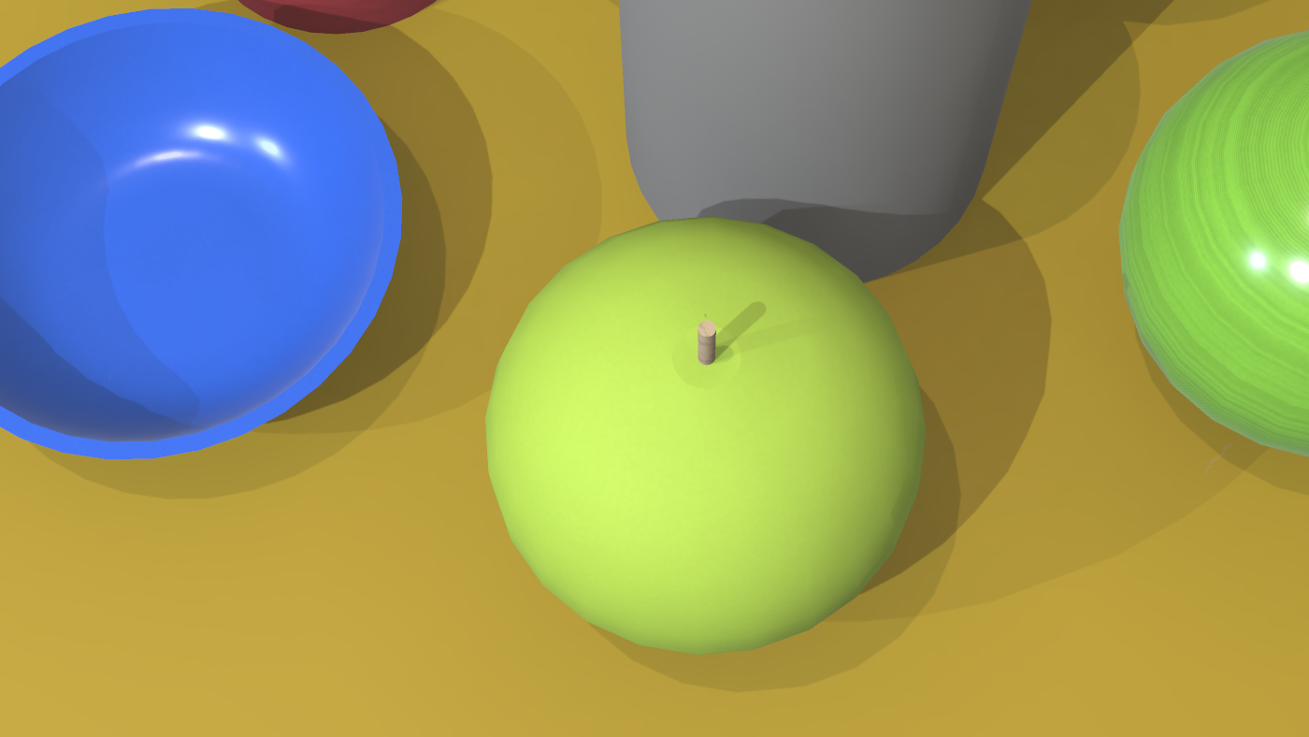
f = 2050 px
The estimated depth of the bowl at (182, 230) from the camera is 37cm.
Looking through the camera, point (172, 466) is about 36cm away.
The segment joining point (172, 466) and the bowl at (182, 230) has a length of 4cm.
From the lens, point (597, 345) is about 30cm away.
The estimated distance from point (268, 340) to point (662, 512) is 10cm.
The z-distance from the camera to point (657, 143) is 35cm.
Seen from the camera, point (922, 498) lies at a depth of 35cm.
Along the camera's viewing axis, point (511, 316) is 37cm out.
